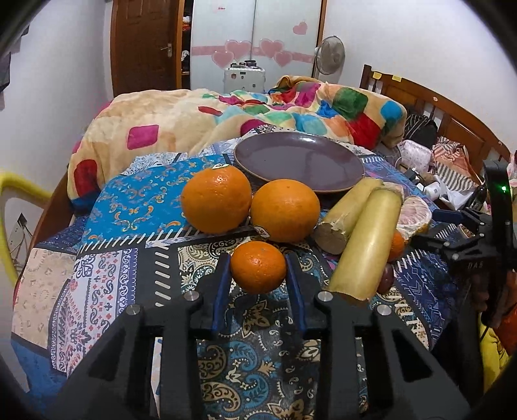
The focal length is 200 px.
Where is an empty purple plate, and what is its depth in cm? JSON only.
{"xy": [299, 159], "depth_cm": 29.8}
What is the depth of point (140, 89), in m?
1.82
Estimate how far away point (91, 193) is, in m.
0.41
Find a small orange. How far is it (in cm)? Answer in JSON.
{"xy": [258, 266], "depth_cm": 10.0}
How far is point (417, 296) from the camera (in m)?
0.12
